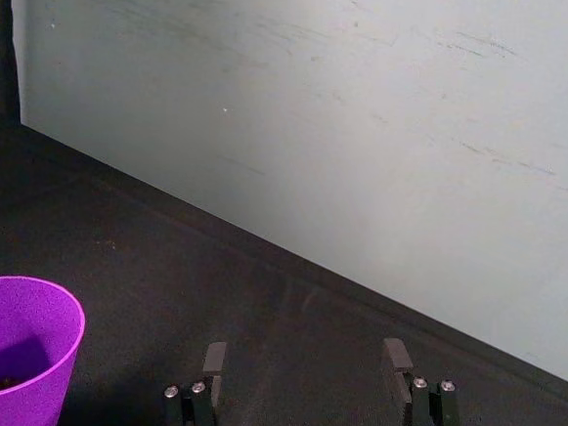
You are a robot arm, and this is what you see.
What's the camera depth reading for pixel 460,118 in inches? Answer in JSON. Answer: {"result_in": 24.1}
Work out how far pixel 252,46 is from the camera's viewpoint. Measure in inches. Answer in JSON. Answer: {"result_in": 26.3}
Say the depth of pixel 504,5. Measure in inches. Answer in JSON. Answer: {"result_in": 21.3}
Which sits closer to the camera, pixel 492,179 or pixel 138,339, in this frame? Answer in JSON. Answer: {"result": "pixel 138,339"}
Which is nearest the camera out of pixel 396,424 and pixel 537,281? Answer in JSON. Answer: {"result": "pixel 396,424"}
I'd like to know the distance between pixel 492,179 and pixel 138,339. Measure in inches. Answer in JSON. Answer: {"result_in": 23.2}
